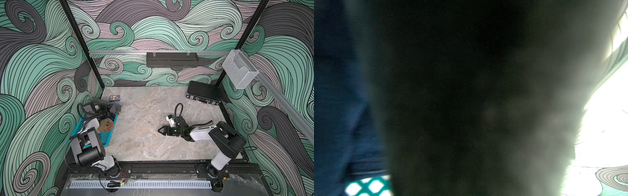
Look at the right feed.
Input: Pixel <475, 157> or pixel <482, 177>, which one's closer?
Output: pixel <482, 177>
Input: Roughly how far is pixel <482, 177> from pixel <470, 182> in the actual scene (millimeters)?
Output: 8 mm
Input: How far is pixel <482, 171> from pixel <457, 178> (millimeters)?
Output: 18 mm
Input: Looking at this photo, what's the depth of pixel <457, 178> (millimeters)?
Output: 69 mm
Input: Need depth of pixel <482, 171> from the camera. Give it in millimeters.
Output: 63 mm
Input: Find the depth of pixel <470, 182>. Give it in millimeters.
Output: 65 mm
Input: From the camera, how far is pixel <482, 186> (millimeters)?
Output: 66 mm
